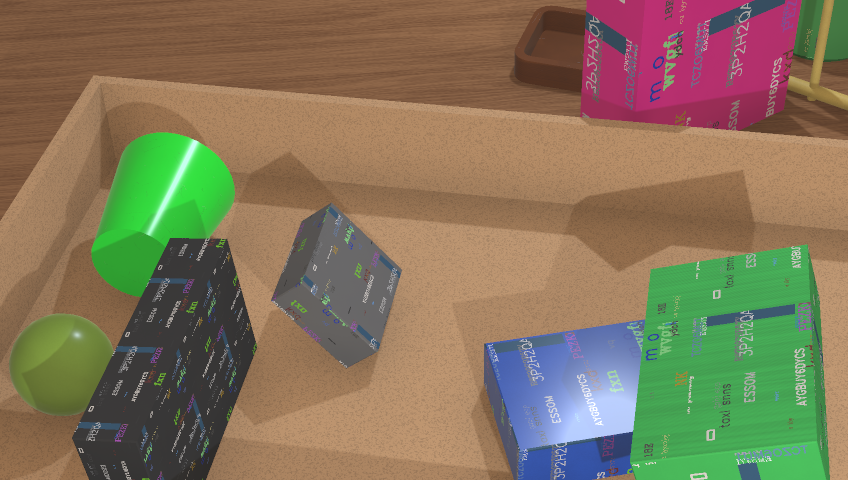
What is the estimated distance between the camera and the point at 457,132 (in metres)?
1.04

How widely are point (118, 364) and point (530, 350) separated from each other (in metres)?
0.25

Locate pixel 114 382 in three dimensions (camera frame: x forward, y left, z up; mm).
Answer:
(805, 172, -79)

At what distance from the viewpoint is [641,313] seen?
97.3 centimetres

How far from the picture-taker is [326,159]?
1.08 meters

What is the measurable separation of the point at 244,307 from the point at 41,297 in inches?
6.55

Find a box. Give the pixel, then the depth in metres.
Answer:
[732, 372], 0.785 metres

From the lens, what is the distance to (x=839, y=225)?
3.387 feet

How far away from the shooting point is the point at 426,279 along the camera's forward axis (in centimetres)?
100.4

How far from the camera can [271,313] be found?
0.98 m

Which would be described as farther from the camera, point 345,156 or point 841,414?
point 345,156

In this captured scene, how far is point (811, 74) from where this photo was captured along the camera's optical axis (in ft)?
3.77

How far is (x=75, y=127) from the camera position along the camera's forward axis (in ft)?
3.39

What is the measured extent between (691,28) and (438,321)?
28.0cm

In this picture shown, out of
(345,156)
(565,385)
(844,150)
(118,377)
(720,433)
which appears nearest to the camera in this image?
(720,433)

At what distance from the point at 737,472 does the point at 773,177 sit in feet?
1.09

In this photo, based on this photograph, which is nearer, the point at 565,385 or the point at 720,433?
the point at 720,433

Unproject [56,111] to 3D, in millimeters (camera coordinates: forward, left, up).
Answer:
(1176, 299, 104)
